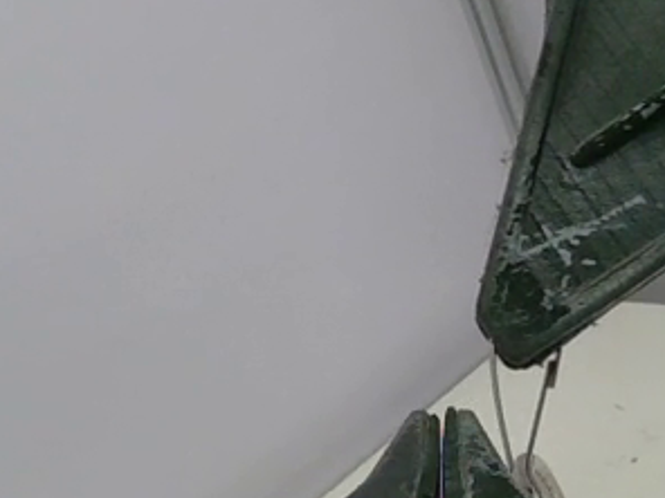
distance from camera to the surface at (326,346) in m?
0.848 m
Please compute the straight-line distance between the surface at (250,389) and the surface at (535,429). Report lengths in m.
0.258 m
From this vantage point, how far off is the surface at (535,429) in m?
0.751 m
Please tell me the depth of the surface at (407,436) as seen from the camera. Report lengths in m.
0.125 m
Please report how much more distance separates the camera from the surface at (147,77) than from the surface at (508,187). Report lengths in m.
0.605 m
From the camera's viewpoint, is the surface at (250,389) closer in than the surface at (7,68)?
no
